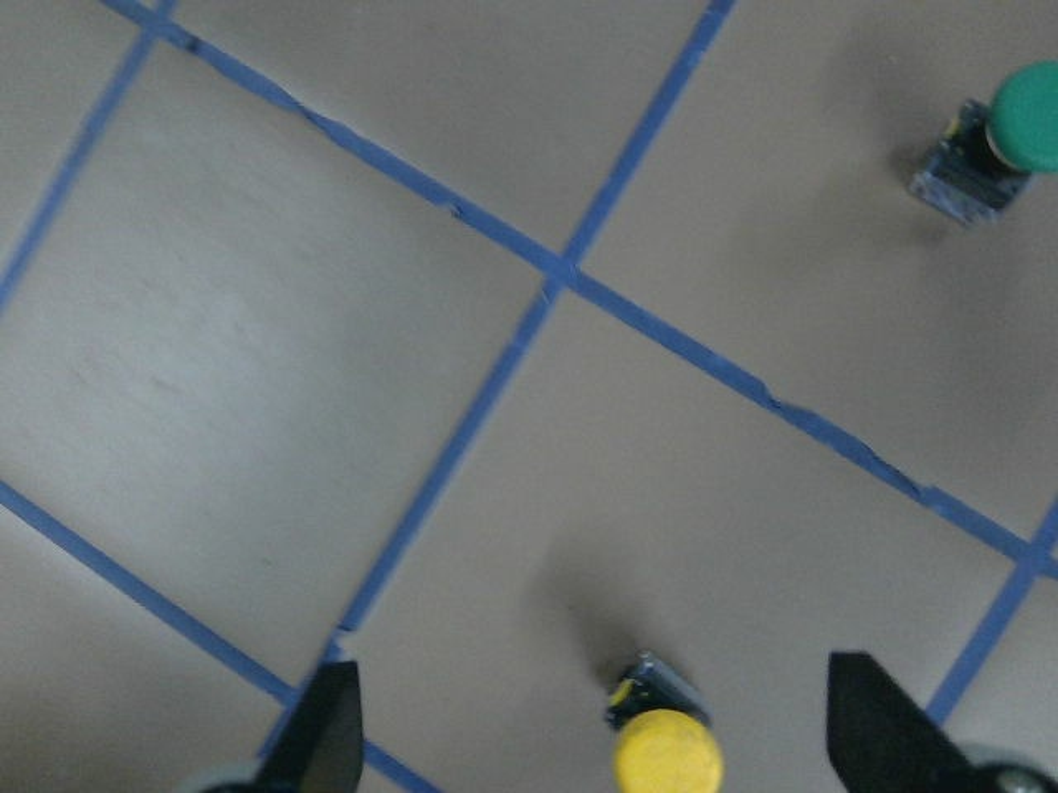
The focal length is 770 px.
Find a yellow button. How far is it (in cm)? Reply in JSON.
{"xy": [667, 752], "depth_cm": 27.9}
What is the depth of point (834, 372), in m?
0.342
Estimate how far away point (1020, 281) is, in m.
0.335
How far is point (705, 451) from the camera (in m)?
0.348
